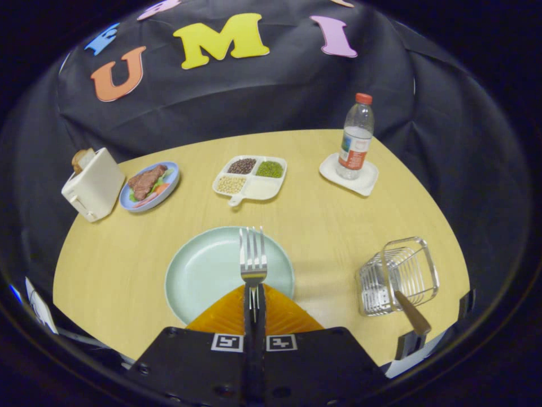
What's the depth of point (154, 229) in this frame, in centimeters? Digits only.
32.9
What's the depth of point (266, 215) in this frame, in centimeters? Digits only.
34.6
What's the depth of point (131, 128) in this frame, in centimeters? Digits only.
57.1
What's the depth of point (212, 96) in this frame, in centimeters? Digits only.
58.9
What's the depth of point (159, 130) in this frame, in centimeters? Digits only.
63.5
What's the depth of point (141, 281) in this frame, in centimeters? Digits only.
23.4
